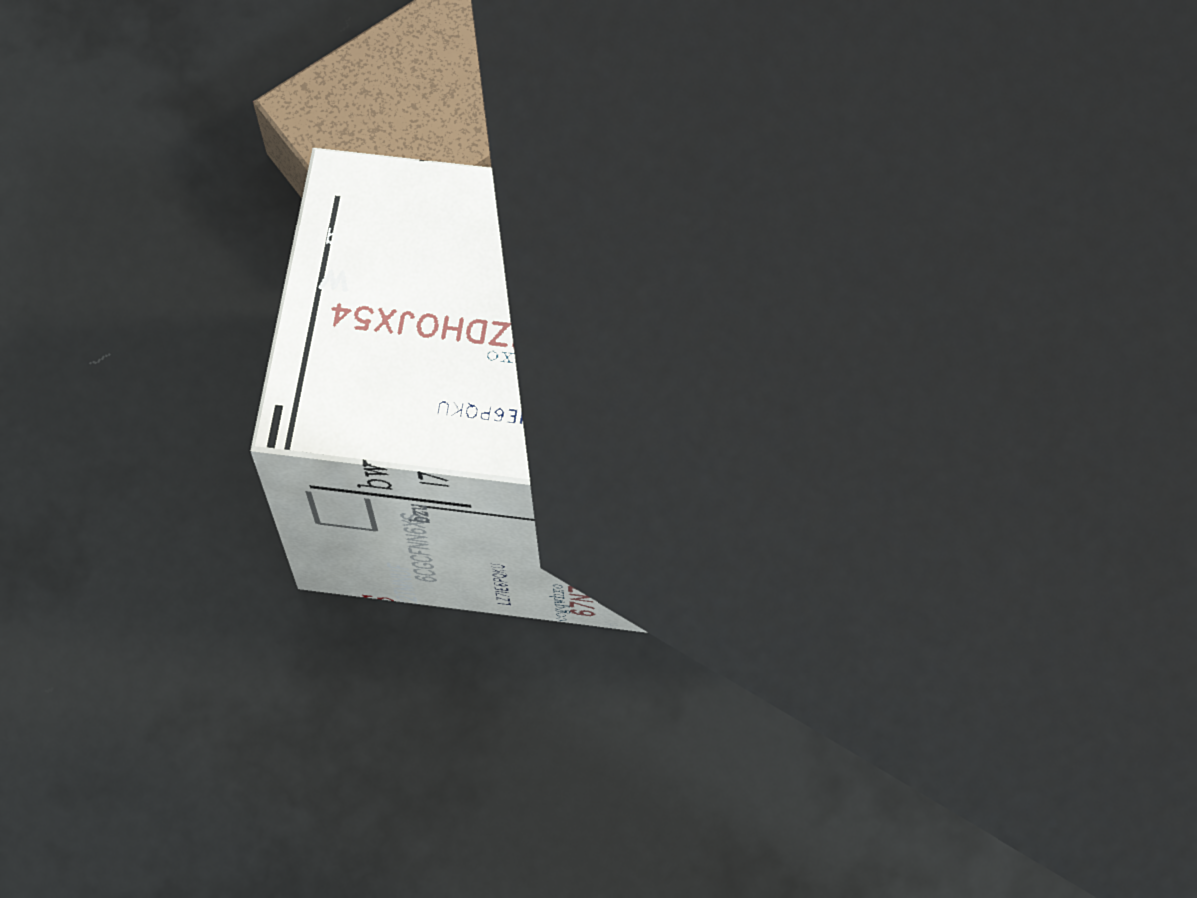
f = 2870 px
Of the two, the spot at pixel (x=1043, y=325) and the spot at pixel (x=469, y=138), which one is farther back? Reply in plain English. Between the spot at pixel (x=1043, y=325) and the spot at pixel (x=469, y=138), the object deeper in the scene is the spot at pixel (x=469, y=138).
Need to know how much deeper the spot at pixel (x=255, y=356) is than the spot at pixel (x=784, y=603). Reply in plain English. Seen from the camera, the spot at pixel (x=255, y=356) lies further off than the spot at pixel (x=784, y=603) by about 18.0 cm.
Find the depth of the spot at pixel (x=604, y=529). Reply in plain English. Along the camera's viewing axis, the spot at pixel (x=604, y=529) is 47.8 cm out.
